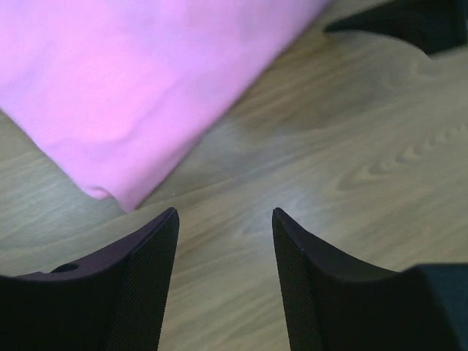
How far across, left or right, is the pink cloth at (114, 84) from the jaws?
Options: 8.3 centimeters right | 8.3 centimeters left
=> 8.3 centimeters left
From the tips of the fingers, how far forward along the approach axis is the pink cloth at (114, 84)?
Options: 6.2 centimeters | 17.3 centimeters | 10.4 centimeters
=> 10.4 centimeters
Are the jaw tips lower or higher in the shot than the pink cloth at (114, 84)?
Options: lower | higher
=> lower
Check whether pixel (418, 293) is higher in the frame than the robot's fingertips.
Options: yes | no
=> no
